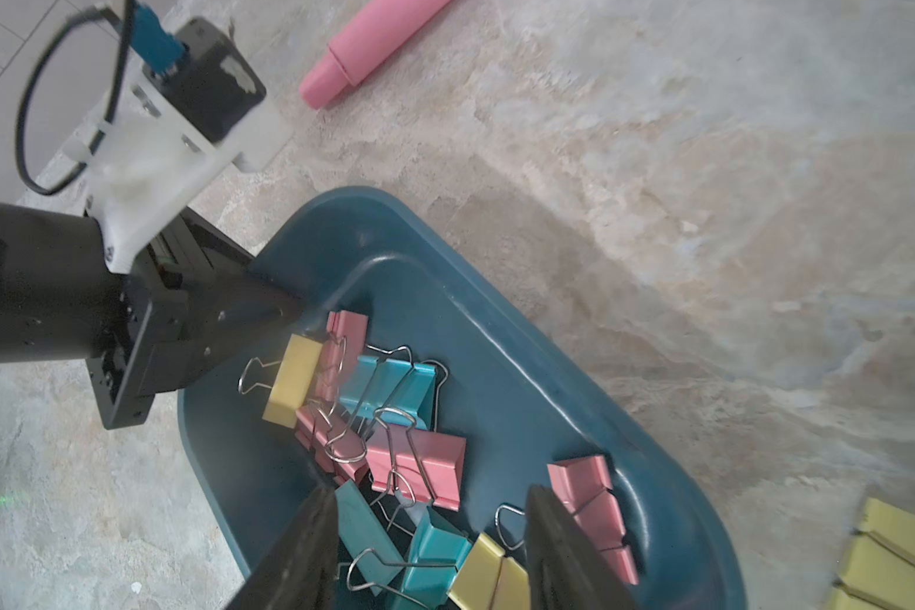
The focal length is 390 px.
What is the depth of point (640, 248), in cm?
21.6
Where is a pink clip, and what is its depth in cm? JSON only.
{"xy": [347, 325], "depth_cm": 24.3}
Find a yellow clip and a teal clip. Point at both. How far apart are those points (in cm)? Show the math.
Yellow clip: pixel (300, 357), depth ~ 24.7 cm
Teal clip: pixel (402, 381), depth ~ 22.4 cm
Offset in the image plane ~ 6.6 cm
Depth offset = 24.7 - 22.4 = 2.3 cm
Distance = sqrt(offset in the image plane**2 + depth offset**2) = sqrt(6.6**2 + 2.3**2) = 7.0 cm
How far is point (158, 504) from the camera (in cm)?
28.6
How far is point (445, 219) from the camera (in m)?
0.261
